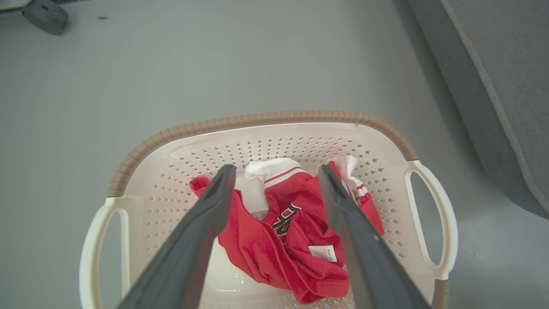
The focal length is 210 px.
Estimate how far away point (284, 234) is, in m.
0.258
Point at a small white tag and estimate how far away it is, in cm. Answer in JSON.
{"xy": [324, 253], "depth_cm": 23.4}
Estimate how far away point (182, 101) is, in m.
0.375
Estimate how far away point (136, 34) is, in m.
0.392
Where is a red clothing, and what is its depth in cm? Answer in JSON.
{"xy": [296, 240], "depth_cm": 23.6}
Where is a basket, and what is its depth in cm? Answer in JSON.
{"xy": [266, 118], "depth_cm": 22.1}
